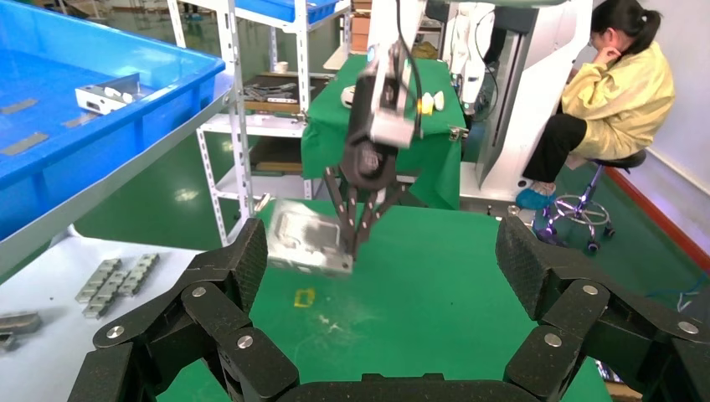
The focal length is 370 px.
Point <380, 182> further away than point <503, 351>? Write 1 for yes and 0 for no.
0

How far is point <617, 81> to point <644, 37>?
Just about 22.1 cm.

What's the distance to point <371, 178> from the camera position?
About 39.2 cm.

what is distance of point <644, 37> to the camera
152.3 cm, roughly.

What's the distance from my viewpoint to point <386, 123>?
Close to 36.0 cm.

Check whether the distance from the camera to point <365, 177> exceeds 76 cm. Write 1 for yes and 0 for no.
0

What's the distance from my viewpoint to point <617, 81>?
About 151.9 cm.

